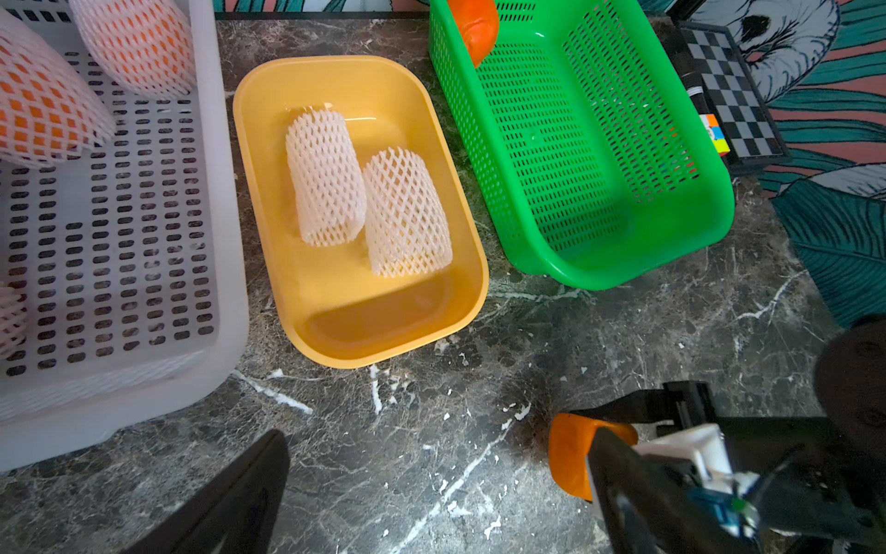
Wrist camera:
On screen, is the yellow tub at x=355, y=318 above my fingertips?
Yes
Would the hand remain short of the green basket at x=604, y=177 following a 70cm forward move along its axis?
No
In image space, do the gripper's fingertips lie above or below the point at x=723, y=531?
Above
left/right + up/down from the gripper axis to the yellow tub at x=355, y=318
7.2cm left, then 7.7cm down
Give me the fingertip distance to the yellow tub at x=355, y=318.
20.0cm
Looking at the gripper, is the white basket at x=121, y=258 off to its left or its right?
Left
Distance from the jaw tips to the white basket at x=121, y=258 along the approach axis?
16.3cm
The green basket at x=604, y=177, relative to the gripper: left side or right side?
Right
